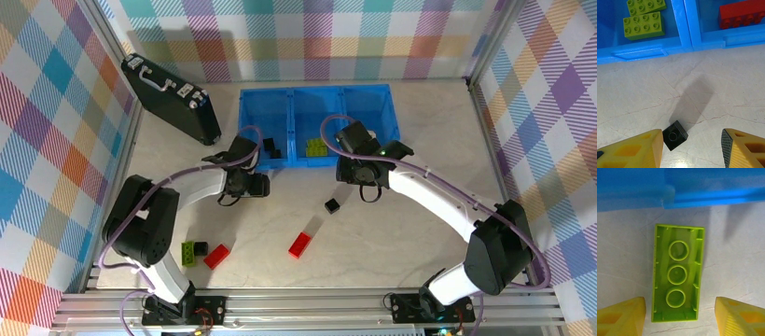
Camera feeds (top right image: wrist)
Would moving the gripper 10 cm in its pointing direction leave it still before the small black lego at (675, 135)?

no

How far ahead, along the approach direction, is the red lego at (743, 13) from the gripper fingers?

14.1 cm

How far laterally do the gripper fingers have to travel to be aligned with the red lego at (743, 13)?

7.0 cm right

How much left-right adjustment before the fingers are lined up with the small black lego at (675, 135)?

2.5 cm left

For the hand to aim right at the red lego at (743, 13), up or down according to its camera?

up

